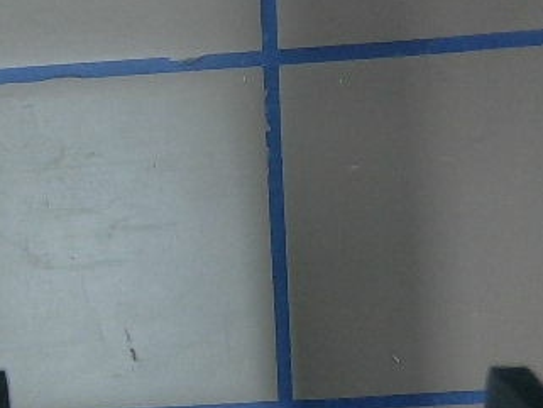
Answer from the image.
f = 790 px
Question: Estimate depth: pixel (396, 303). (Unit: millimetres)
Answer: 538

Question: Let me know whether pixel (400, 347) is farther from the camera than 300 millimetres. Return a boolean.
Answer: True

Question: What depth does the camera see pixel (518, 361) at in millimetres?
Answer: 552

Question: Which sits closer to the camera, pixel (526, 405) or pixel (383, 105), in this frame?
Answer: pixel (526, 405)

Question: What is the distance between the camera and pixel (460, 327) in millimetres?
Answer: 545

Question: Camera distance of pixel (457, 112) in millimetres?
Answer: 515

